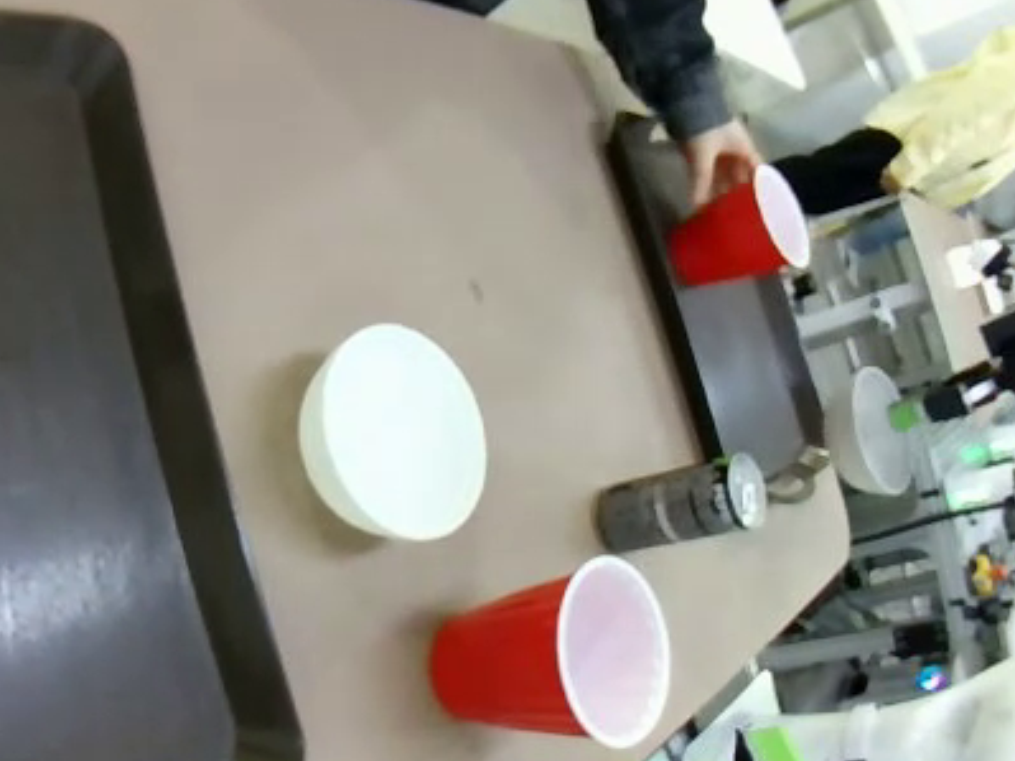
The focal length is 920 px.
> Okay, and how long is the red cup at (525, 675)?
12.2cm
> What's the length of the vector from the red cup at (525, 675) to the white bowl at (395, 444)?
13.2cm
